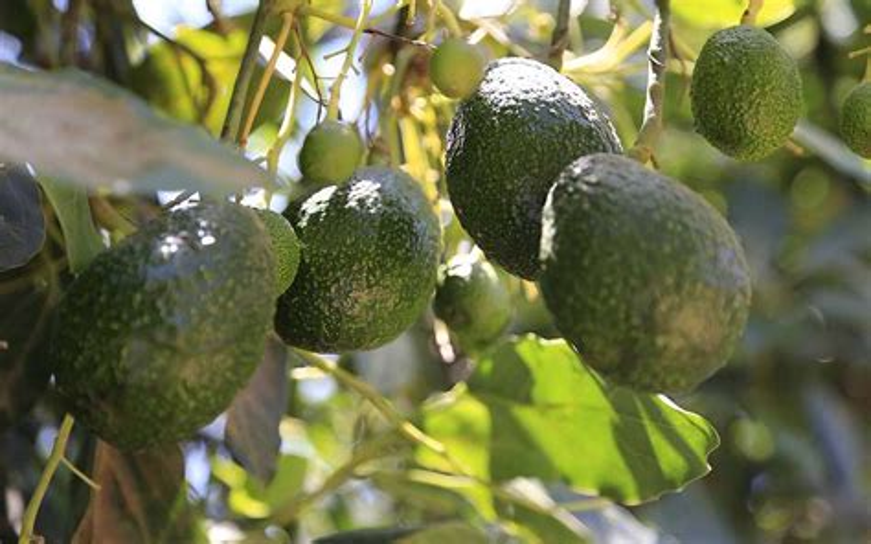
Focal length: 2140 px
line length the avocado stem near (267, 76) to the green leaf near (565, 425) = 24.6 cm.
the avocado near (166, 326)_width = 8.6 cm.
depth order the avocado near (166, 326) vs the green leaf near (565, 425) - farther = The green leaf.
